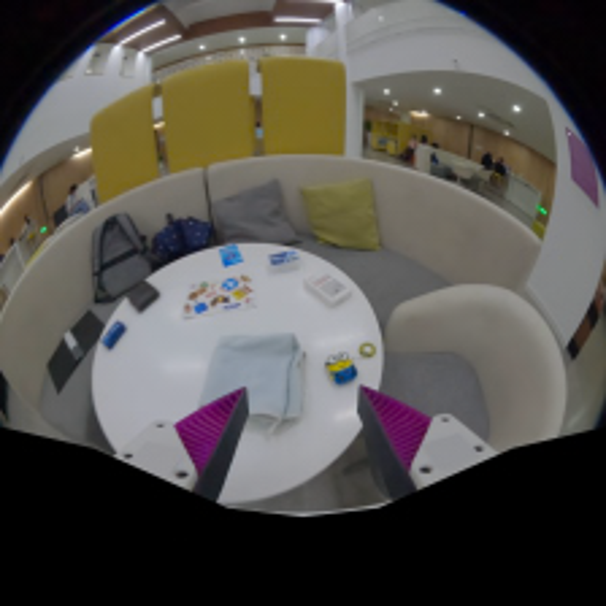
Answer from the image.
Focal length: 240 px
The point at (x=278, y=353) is 16 millimeters above the table.
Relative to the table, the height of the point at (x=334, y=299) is 23 millimeters.
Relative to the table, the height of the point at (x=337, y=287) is 25 millimeters.
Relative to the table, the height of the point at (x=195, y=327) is 0 millimeters.
